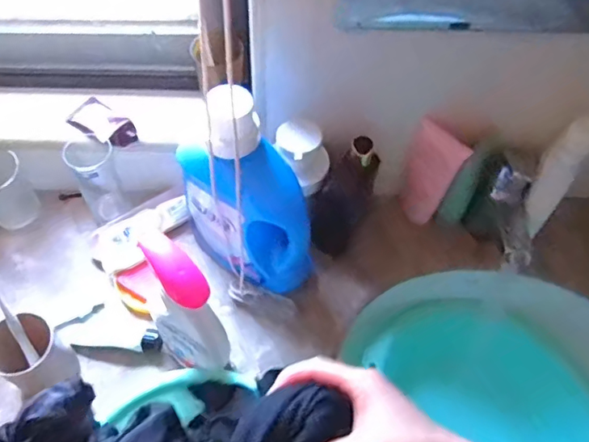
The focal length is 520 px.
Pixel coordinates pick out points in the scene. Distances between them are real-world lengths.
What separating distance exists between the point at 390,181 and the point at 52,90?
504 mm

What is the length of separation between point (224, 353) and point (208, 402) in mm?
52

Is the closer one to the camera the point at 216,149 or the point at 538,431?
the point at 216,149

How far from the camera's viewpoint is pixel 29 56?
740mm

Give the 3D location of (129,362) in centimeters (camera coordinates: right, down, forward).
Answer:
(-20.3, 17.4, 63.5)

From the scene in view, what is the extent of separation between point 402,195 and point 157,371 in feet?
1.37

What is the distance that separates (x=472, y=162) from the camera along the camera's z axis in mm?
724

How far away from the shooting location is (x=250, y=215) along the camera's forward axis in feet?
1.89

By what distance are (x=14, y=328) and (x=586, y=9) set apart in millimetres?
1359

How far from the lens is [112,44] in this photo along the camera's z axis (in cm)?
72.4

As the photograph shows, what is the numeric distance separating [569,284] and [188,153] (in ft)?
1.84

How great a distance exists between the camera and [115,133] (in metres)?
0.67

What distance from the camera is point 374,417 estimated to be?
38.6cm

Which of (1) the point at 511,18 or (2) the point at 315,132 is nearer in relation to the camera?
(2) the point at 315,132

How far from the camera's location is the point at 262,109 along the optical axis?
643 mm

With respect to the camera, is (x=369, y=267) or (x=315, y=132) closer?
(x=315, y=132)

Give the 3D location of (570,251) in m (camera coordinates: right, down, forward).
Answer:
(0.393, 0.044, 0.764)

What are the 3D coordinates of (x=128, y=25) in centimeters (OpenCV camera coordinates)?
(-23.2, -27.2, 72.0)

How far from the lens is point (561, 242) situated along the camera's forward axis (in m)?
0.77

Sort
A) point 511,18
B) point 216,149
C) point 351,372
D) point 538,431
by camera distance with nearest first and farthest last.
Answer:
1. point 351,372
2. point 216,149
3. point 538,431
4. point 511,18

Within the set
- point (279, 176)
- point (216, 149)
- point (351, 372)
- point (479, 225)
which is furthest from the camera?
point (479, 225)

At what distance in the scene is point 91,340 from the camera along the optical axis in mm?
637

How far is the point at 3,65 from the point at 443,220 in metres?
0.69
